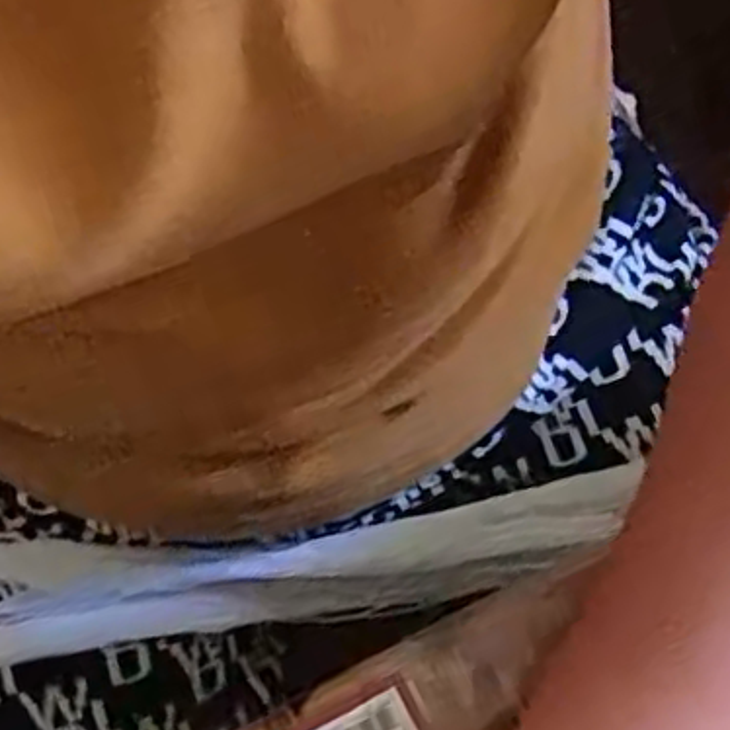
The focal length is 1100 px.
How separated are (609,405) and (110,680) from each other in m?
0.262

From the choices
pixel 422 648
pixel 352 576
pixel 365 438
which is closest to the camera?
pixel 422 648

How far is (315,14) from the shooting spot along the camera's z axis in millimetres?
212

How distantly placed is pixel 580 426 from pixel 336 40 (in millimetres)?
331

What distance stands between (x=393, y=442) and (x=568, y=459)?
0.439 feet

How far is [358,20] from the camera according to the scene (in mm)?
216

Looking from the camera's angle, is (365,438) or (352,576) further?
(352,576)

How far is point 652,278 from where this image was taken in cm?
50.8

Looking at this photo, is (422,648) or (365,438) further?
(365,438)

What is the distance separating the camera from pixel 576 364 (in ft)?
1.649

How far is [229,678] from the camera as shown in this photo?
0.537 m

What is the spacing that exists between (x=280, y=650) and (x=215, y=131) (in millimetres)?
400

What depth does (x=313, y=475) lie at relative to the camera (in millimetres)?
415

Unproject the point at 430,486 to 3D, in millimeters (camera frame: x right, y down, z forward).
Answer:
(31, 57, 511)

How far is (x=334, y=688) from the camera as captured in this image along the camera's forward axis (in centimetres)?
30.0

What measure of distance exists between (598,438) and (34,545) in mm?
260

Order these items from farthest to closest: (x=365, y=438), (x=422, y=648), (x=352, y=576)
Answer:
1. (x=352, y=576)
2. (x=365, y=438)
3. (x=422, y=648)

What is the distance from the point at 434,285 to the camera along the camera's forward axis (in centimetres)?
36.5

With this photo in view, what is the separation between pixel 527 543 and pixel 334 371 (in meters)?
0.183

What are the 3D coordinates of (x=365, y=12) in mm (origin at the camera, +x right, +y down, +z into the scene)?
(0, -68, 216)

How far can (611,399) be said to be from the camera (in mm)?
512

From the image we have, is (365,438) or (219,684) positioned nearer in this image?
(365,438)

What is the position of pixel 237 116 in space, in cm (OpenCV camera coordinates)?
(-2.5, -5.0, 22.4)
